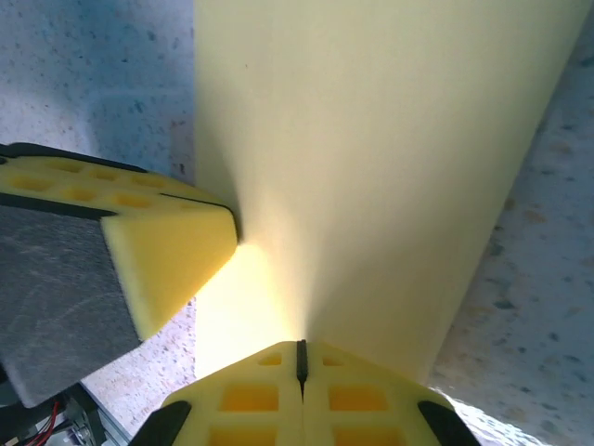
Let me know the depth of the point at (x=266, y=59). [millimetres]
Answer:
89 millimetres.
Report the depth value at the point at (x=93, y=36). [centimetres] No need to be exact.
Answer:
14 centimetres.
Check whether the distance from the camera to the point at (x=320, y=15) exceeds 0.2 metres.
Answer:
No.
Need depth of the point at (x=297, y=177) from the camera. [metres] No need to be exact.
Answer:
0.09 metres.
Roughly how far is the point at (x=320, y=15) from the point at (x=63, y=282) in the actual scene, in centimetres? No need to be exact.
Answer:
8 centimetres.
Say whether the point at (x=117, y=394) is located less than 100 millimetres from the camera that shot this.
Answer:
No.
